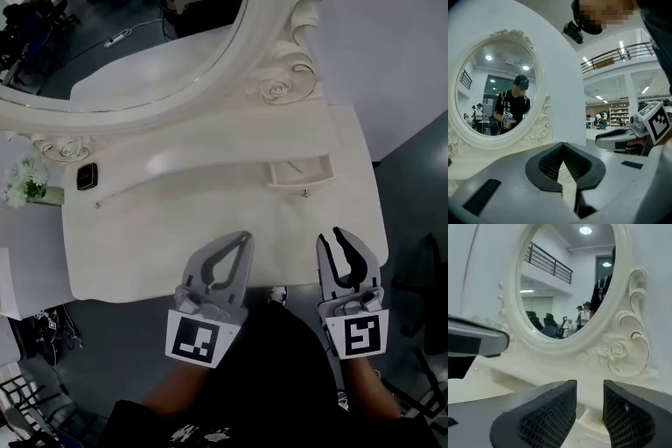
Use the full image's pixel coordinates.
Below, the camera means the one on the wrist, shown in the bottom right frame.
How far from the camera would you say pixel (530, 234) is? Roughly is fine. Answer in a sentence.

Pixel (530, 234) appears at a camera distance of 0.53m.

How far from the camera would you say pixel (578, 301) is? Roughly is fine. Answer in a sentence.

Pixel (578, 301) appears at a camera distance of 0.45m.

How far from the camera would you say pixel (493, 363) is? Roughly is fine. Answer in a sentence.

Pixel (493, 363) appears at a camera distance of 0.51m.

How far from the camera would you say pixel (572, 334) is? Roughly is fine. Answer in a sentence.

Pixel (572, 334) appears at a camera distance of 0.46m.

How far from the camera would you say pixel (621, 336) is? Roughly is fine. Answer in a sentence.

Pixel (621, 336) appears at a camera distance of 0.35m.

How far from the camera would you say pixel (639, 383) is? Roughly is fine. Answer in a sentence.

Pixel (639, 383) appears at a camera distance of 0.33m.

